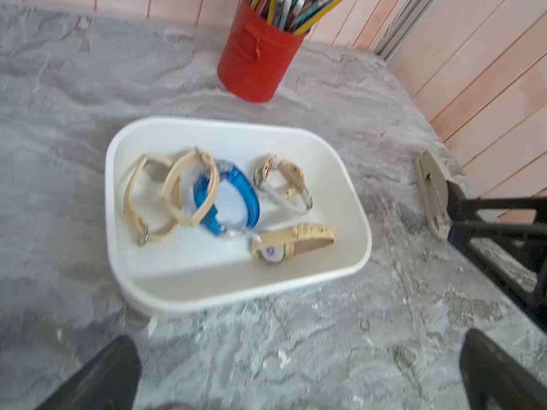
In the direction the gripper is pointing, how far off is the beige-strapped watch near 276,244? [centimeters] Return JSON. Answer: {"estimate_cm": 21.0}
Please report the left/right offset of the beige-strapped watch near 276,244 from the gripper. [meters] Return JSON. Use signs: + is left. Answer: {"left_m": 0.024}
